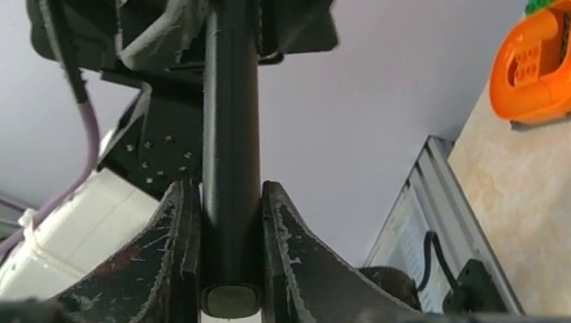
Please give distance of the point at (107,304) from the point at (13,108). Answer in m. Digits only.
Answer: 0.711
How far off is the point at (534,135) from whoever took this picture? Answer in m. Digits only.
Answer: 0.519
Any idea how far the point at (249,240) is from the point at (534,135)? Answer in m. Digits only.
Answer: 0.465
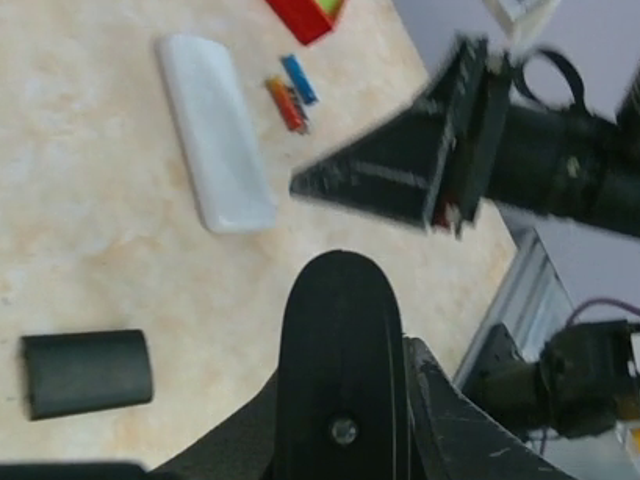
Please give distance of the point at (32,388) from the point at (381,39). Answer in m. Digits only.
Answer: 0.516
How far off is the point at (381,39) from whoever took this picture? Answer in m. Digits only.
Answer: 0.704
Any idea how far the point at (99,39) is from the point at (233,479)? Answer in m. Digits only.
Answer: 0.386
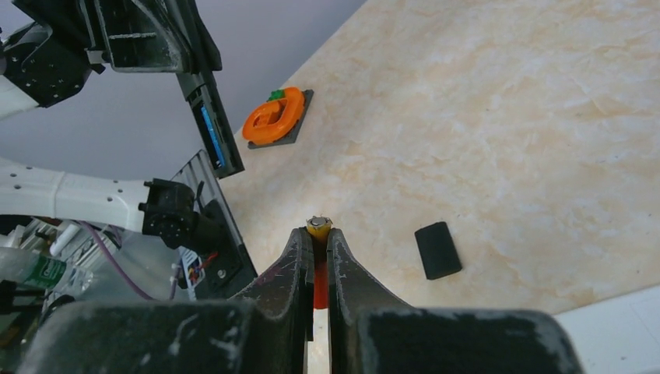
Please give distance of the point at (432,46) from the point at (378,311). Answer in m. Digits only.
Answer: 0.608
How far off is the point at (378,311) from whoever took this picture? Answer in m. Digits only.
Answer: 0.034
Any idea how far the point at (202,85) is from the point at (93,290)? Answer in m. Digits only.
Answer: 0.791
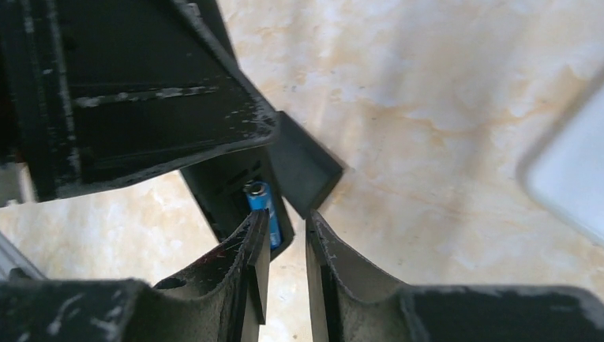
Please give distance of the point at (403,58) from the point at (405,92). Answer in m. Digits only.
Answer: 0.019
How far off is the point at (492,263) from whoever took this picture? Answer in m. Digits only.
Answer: 0.157
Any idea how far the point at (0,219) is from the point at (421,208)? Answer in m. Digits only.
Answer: 0.612
